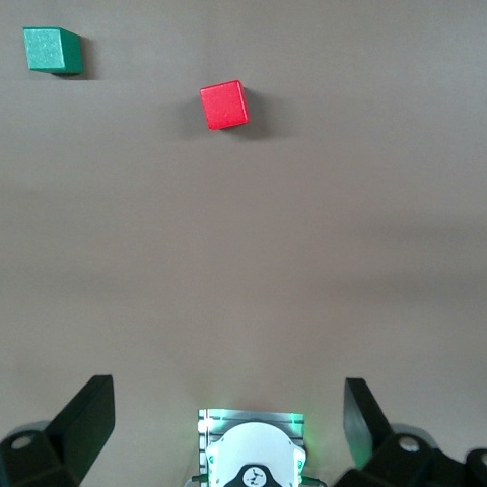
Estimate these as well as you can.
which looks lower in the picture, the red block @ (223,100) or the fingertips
the fingertips
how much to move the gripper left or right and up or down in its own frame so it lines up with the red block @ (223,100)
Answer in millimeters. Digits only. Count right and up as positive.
-31, 201
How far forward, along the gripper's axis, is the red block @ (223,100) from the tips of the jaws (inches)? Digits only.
13.9
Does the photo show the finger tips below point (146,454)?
no
